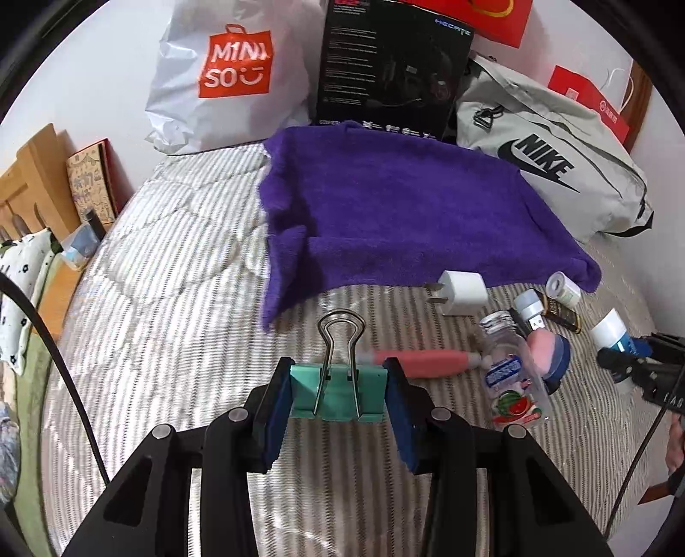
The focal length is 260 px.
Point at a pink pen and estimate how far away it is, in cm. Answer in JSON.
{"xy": [419, 364], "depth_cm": 14.5}
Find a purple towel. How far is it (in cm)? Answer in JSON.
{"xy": [360, 205], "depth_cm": 23.7}
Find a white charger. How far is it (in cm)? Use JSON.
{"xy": [460, 292], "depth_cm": 16.6}
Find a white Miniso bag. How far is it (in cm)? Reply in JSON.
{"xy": [241, 105], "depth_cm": 24.0}
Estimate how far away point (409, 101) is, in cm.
30.4
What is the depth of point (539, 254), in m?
0.183
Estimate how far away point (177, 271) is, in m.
0.183
